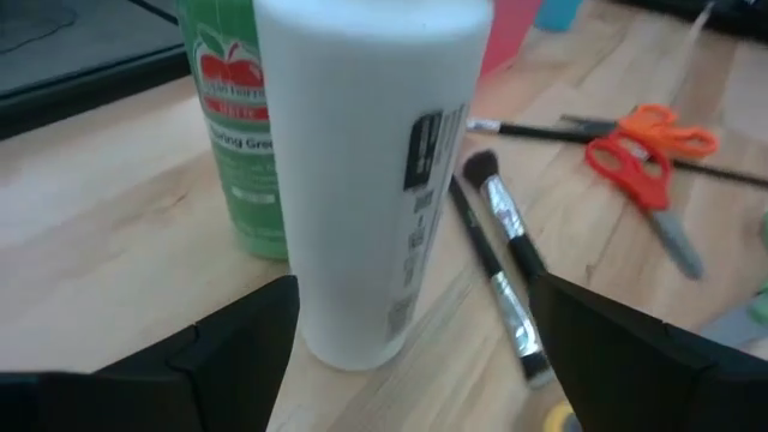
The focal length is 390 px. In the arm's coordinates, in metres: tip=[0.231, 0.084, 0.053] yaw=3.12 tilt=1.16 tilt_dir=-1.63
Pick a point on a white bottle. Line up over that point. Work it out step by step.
White bottle: at (365, 168)
Spot straight below the gripper: (399, 389)
Offset right in the image: about -0.018 m
Offset up in the image: about 0.004 m
Image right, in the arm's axes = (cos(yaw), sin(yaw)) = (cos(3.12), sin(3.12)) = (-1.000, 0.022)
Image up, in the arm's axes = (-sin(yaw), cos(yaw)) = (-0.022, -1.000)
Move = offset right * image right + offset up * image up = -0.018 * (-1.000, 0.022) + 0.004 * (-0.022, -1.000) = (0.018, -0.004) m
Goal = tip + move = (0.231, 0.084) + (0.018, -0.004) = (0.249, 0.080) m
Distance to move = sqrt(0.018^2 + (-0.004)^2) = 0.018 m
Lined up before moving (within 0.02 m)? 0.018 < 0.02, so yes
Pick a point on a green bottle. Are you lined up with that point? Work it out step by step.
Green bottle: at (234, 126)
Spot straight below the gripper: (399, 389)
Offset right in the image: about -0.066 m
Offset up in the image: about 0.059 m
Image right, in the arm's axes = (cos(yaw), sin(yaw)) = (cos(3.12), sin(3.12)) = (-1.000, 0.022)
Image up, in the arm's axes = (-sin(yaw), cos(yaw)) = (-0.022, -1.000)
Move = offset right * image right + offset up * image up = -0.066 * (-1.000, 0.022) + 0.059 * (-0.022, -1.000) = (0.065, -0.060) m
Goal = tip + move = (0.231, 0.084) + (0.065, -0.060) = (0.296, 0.024) m
Distance to move = sqrt(0.065^2 + (-0.060)^2) = 0.088 m
Lined up (within 0.02 m)? 0.088 >= 0.02, so no
